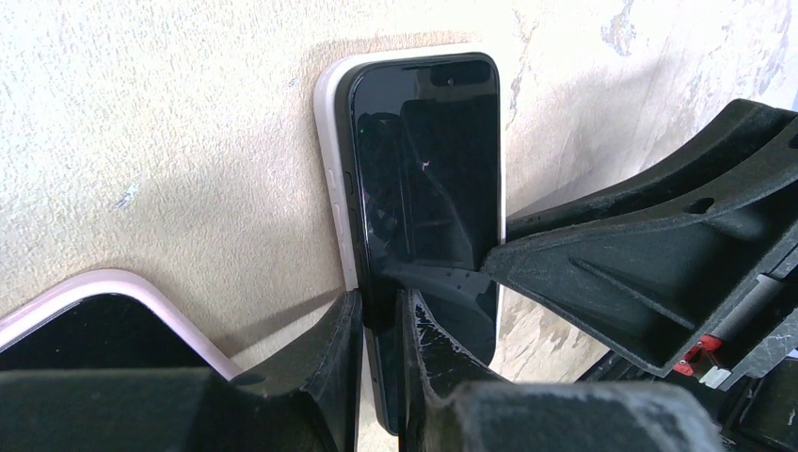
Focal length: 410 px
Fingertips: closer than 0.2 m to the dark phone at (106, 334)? Yes.
